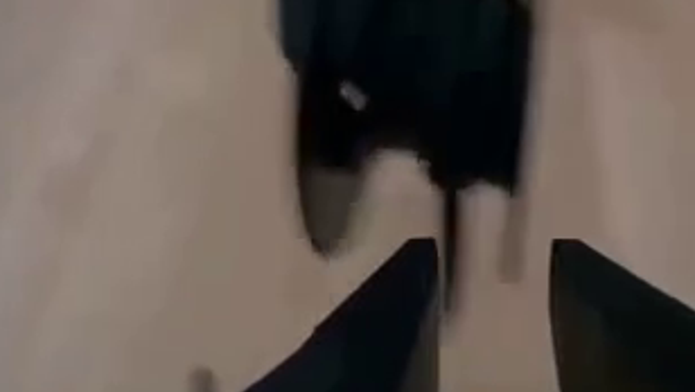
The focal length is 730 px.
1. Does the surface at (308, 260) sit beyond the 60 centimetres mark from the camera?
No.
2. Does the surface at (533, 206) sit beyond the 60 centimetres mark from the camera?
No.
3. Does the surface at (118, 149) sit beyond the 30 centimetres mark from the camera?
Yes.
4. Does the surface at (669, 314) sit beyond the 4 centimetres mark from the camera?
Yes.
